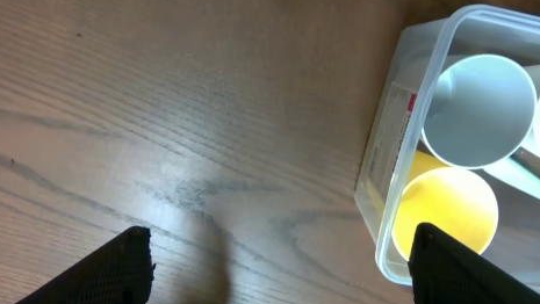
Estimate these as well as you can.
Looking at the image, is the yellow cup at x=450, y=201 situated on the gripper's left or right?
I'd say right.
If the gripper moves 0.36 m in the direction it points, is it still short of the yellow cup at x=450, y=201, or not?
No
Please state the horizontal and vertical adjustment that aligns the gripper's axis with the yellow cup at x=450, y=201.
It's 0.132 m to the right and 0.113 m down in the gripper's frame.
